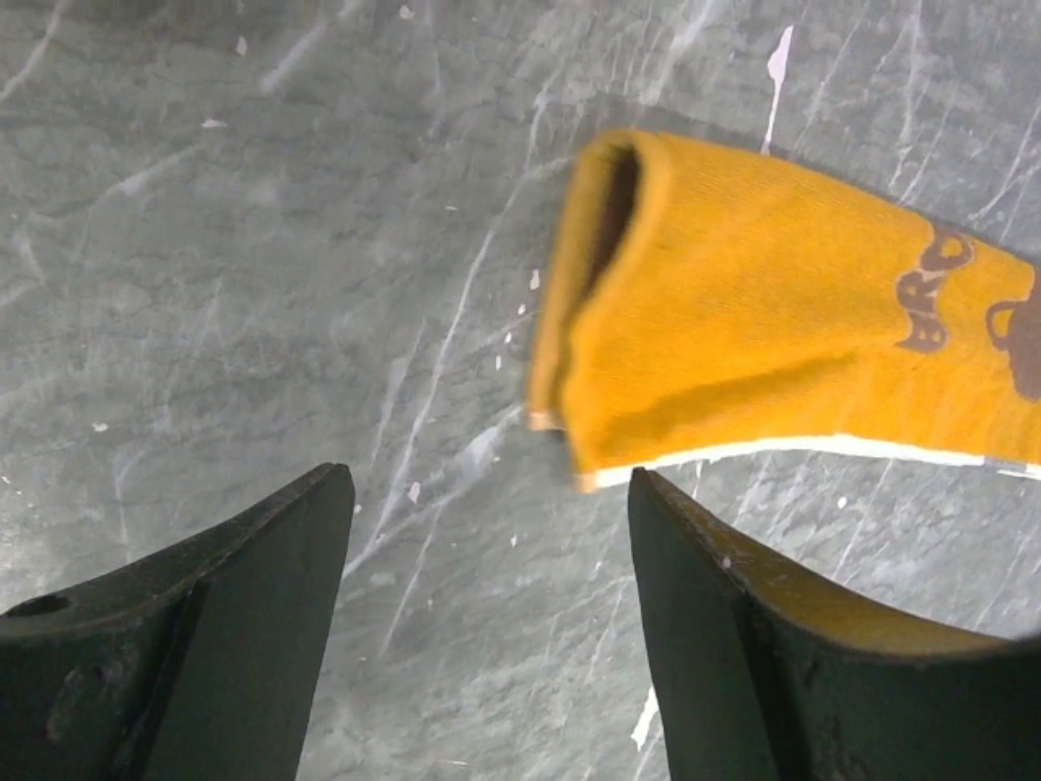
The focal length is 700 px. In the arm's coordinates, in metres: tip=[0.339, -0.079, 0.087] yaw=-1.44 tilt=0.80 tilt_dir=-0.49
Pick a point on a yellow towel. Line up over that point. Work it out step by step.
Yellow towel: pixel (775, 318)
Where the gripper would land: (360, 390)
Gap right in the image: about 0.167 m
Gap up in the image: about 0.013 m
Image right, in the arm's axes = (cos(yaw), sin(yaw)) = (cos(-1.44), sin(-1.44)) = (0.130, -0.991)
Image up, in the arm's axes = (-sin(yaw), cos(yaw)) = (0.991, 0.130)
Move = gap right * image right + gap up * image up = 0.167 * (0.130, -0.991) + 0.013 * (0.991, 0.130) = (0.035, -0.164) m
Target = tip + move = (0.339, -0.079) + (0.035, -0.164) = (0.374, -0.243) m
Length of the move = sqrt(0.035^2 + (-0.164)^2) = 0.168 m
Lined up already (within 0.02 m)? 0.168 >= 0.02, so no
